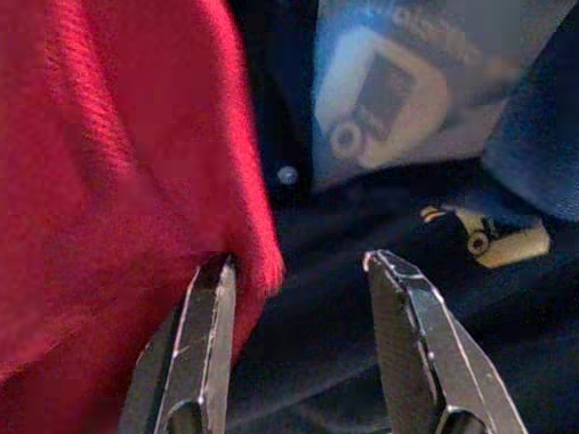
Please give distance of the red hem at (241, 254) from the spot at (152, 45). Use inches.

around 1.8 inches

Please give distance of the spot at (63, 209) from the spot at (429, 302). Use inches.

around 3.1 inches

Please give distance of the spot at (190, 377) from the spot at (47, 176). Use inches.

around 2.2 inches

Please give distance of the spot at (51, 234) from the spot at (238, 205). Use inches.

around 1.7 inches

